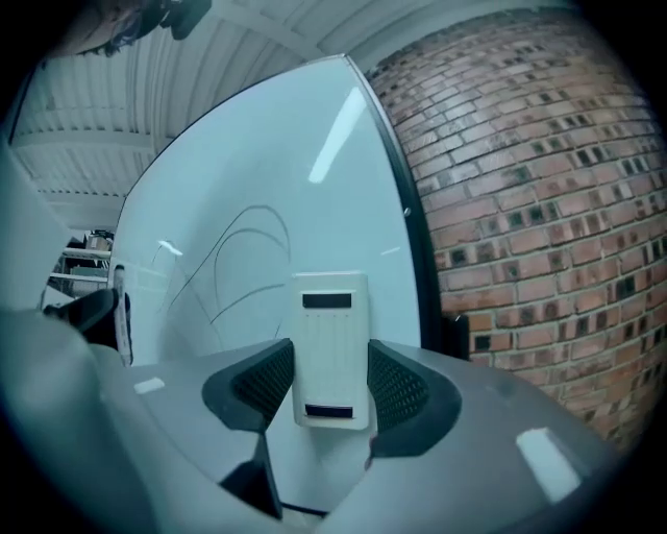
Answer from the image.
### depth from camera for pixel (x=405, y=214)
12.8 cm.

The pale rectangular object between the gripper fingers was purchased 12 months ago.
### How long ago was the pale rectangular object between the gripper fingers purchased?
The pale rectangular object was purchased 12 months ago.

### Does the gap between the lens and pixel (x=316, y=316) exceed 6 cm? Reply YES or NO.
YES.

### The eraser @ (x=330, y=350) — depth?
9.2 cm.

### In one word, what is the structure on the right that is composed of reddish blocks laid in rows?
Wall

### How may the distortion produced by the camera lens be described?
Strong fisheye distortion.

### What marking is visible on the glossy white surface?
Thin, dark curved lines are drawn on the glossy white surface.

